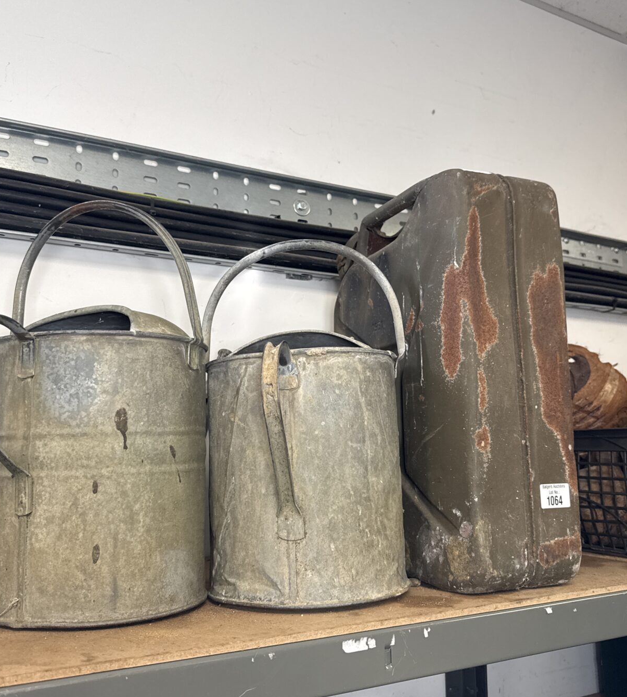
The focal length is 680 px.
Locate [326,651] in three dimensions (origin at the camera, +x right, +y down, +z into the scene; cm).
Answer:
(1, 33, 75)

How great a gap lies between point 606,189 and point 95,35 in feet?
4.70

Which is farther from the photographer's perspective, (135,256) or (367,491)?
(135,256)

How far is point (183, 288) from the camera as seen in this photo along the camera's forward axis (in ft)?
3.42

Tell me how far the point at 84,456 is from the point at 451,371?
0.51 metres

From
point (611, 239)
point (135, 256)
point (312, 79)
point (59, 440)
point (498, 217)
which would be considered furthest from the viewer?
point (611, 239)

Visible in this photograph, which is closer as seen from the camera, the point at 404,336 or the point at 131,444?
the point at 131,444

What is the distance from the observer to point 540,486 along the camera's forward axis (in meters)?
0.97

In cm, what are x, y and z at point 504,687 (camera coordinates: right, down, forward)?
(43, 76, 154)

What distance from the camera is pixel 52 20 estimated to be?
1.23 m

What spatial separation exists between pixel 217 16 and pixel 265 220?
0.45 metres

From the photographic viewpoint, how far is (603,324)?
6.17 feet

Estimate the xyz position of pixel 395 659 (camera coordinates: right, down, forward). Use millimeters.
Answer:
(94, 355, 785)

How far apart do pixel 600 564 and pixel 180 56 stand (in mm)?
1227

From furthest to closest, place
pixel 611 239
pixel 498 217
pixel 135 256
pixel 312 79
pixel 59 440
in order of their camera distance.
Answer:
1. pixel 611 239
2. pixel 312 79
3. pixel 135 256
4. pixel 498 217
5. pixel 59 440

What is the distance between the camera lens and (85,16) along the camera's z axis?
49.8 inches

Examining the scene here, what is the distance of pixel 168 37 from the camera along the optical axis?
4.40 ft

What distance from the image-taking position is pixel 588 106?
1973 millimetres

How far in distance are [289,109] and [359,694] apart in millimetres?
1193

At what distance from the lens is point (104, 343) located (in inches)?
33.1

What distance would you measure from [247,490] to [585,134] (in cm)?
158

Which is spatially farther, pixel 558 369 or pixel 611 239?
pixel 611 239

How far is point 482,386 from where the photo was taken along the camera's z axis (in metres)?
0.96
